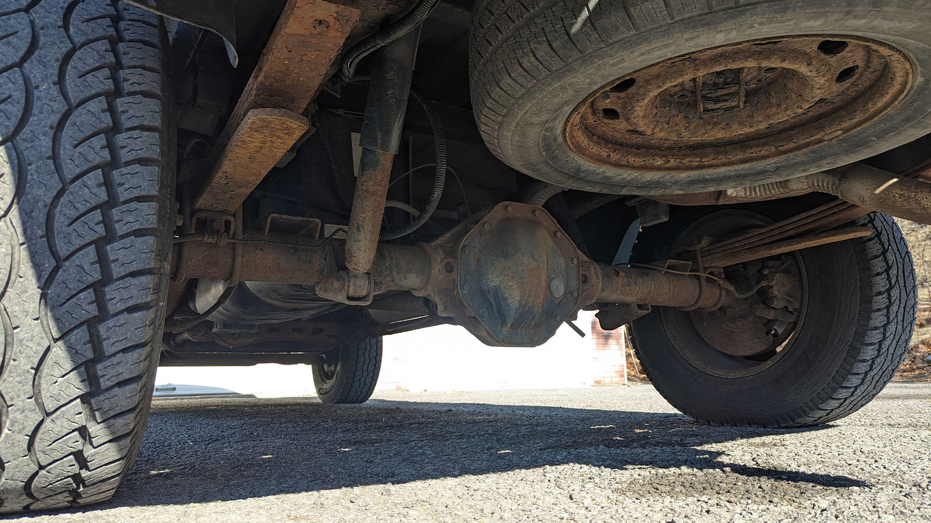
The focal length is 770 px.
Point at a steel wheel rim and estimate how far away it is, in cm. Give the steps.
Pixel: (740, 102)
Endpoints: (567, 136), (913, 71)
Apparent span = √((913 − 567)² + (136 − 71)²) = 352 px
Actual span ≈ 48.6 cm
Distance from the camera = focal length × actual span / apparent span = 770 × 48.6 / 352 = 106.3 cm
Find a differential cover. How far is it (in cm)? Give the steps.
Pixel: (519, 275)
Endpoints: (507, 203), (528, 344)
Apparent span = √((528 − 507)² + (344 − 203)²) = 143 px
Actual span ≈ 24.8 cm
Distance from the camera = focal length × actual span / apparent span = 770 × 24.8 / 143 = 133.5 cm
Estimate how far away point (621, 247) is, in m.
1.76
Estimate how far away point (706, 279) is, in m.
1.56
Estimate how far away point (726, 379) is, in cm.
158.8
